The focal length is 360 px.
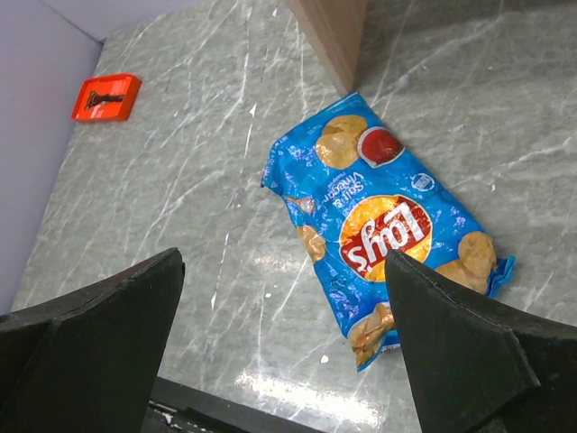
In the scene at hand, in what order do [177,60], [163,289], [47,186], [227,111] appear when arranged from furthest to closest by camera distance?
[47,186]
[177,60]
[227,111]
[163,289]

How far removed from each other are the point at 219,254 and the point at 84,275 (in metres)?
0.302

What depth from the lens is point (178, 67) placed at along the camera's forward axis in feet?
2.280

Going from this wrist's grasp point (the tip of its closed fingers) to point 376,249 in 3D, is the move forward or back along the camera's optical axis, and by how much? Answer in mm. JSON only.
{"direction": "forward", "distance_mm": 232}

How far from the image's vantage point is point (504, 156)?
1.250 ft

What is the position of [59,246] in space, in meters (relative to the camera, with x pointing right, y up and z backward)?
(-0.468, -0.063, -0.695)

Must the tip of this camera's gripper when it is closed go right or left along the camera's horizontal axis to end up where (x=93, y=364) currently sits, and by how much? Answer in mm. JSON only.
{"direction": "left", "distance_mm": 44}

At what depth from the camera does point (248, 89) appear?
23.20 inches

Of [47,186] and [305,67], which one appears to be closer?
[305,67]

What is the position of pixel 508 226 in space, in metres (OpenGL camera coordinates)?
(0.218, -0.012, -0.360)

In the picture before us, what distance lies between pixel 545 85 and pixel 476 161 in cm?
11.1

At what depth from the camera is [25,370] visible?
6.5cm

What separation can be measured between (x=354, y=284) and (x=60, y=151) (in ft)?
2.557

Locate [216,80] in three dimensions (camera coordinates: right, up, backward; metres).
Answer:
(-0.140, 0.239, -0.631)

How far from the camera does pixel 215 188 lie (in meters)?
0.554

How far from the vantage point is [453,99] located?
1.399ft

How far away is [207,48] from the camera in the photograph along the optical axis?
673mm

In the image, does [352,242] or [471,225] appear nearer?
[471,225]

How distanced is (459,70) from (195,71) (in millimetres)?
466

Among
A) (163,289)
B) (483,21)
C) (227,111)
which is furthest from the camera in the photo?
(227,111)

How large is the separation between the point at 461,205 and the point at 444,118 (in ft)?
0.409

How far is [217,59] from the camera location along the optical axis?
64.9 centimetres

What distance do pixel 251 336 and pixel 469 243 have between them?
28.0 centimetres

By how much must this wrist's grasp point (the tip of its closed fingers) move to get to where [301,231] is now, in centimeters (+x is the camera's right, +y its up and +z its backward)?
(1.3, -0.2, -28.2)

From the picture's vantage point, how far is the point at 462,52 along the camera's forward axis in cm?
43.9

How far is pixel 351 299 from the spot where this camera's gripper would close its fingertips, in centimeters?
25.3

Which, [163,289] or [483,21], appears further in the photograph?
[483,21]
